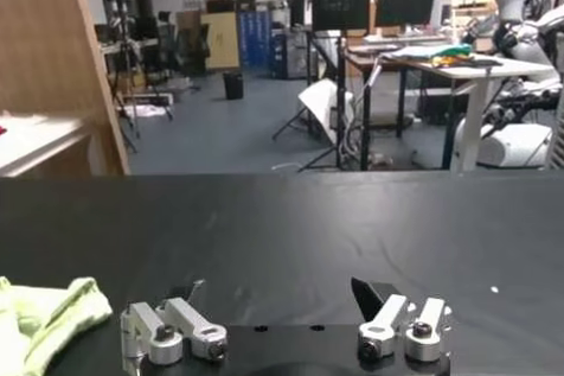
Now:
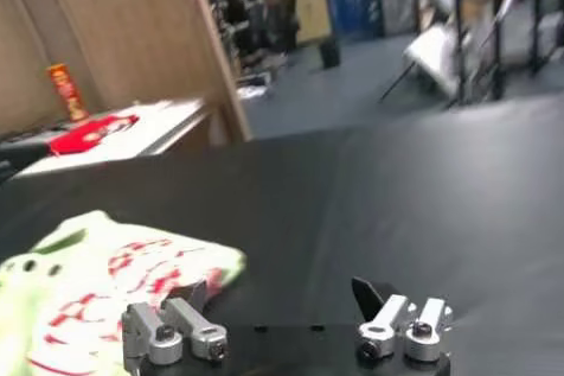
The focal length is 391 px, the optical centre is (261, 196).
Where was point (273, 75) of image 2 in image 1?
[175, 97]
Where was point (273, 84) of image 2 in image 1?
[174, 106]
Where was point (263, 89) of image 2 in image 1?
[164, 110]
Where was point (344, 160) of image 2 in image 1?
[183, 209]
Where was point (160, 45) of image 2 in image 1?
[44, 55]
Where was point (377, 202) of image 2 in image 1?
[195, 253]
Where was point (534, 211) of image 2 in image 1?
[307, 274]
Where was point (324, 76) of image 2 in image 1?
[225, 106]
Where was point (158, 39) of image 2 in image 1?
[42, 49]
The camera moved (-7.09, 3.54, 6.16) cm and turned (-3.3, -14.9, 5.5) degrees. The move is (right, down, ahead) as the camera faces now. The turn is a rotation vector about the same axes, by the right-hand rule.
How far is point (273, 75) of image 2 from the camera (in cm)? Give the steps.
Same point in image 1: (175, 97)
Lens distortion: small
Corrected for the turn = (175, 97) rotated by (3.3, 14.9, -5.5) degrees = (267, 79)
Shift in x = 267 − 273 = -6 px, too small to triangulate
Estimated depth ≈ 539.9 cm
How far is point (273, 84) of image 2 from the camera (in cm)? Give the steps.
Same point in image 1: (174, 106)
Lens distortion: small
Corrected for the turn = (174, 106) rotated by (3.3, 14.9, -5.5) degrees = (267, 88)
Shift in x = 267 − 273 = -6 px, too small to triangulate
Estimated depth ≈ 493.5 cm
